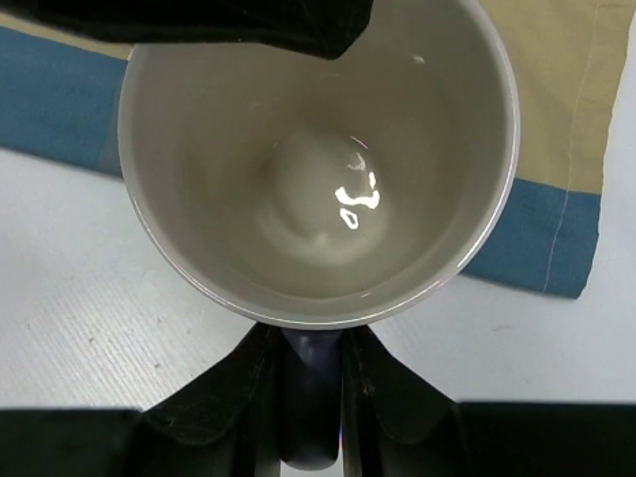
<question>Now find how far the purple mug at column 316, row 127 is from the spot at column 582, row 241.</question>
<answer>Approx. 22.0 centimeters.</answer>
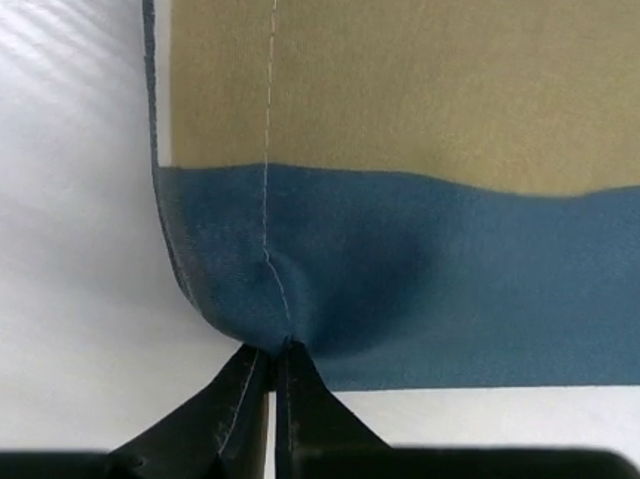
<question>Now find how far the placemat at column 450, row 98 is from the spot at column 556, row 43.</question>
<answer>Approx. 2.6 centimeters.</answer>
